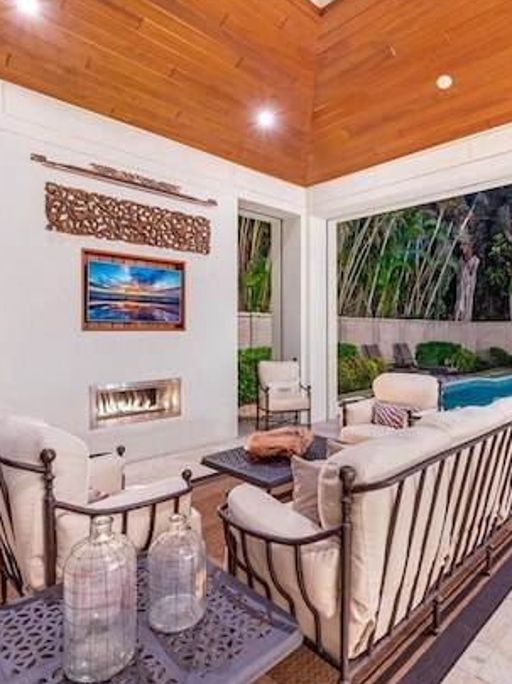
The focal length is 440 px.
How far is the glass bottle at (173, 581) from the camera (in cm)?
134.3
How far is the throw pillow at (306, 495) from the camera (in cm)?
181.0
